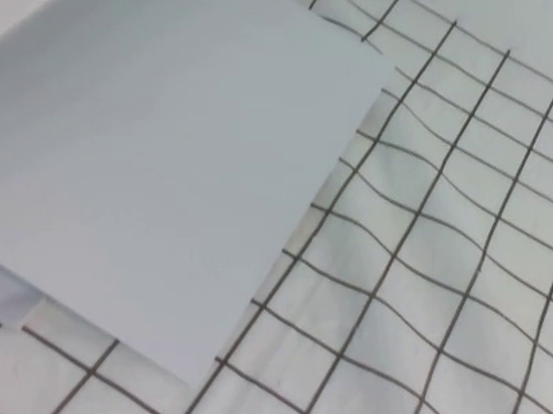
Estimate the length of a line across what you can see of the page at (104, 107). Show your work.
Actual size ~ 20.6 cm
Opposite edges: (0, 42), (295, 225)
Size in the image = sqrt((295 - 0)**2 + (225 - 42)**2) = 347 px
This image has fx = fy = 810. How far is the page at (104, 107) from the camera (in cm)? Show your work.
Depth = focal length * actual size / size in the image = 810 * 20.6 / 347 = 48.1 cm
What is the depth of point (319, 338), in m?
0.435
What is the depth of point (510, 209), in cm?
54.3
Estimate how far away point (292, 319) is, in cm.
43.7
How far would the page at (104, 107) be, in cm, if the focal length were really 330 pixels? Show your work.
Depth = focal length * actual size / size in the image = 330 * 20.6 / 347 = 19.6 cm
